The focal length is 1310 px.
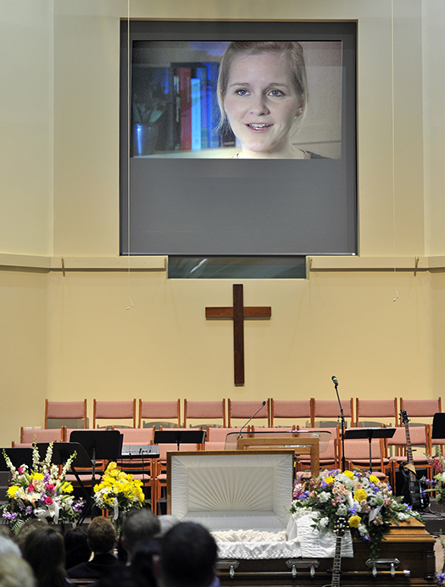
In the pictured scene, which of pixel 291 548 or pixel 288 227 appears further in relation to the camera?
pixel 288 227

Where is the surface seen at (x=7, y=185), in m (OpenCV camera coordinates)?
(-3.03, -1.52, 18.47)

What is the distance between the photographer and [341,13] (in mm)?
20266

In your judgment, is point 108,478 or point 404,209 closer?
point 108,478

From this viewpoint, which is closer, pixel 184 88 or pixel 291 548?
pixel 291 548

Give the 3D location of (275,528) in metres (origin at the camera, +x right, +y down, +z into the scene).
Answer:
(0.35, 1.58, 8.85)

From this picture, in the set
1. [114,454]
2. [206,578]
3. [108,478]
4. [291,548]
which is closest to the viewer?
[206,578]

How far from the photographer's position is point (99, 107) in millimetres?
19812

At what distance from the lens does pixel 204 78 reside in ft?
67.1

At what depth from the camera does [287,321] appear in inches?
772

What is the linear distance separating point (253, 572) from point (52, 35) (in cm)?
1369

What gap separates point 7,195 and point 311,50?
5450 mm

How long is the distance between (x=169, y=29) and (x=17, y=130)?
3.22 metres

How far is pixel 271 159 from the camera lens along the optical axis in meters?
20.5

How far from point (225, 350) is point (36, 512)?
10842 millimetres

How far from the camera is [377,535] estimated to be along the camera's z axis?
761 centimetres

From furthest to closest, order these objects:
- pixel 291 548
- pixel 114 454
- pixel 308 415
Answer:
pixel 308 415 → pixel 114 454 → pixel 291 548

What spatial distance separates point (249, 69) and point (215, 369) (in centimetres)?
478

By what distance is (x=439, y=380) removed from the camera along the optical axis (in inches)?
762

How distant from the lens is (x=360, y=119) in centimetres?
2009

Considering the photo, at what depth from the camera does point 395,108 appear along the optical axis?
20.0 meters

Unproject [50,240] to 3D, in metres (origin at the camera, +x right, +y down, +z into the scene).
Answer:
(-2.56, -0.78, 19.55)

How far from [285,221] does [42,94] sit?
4169mm
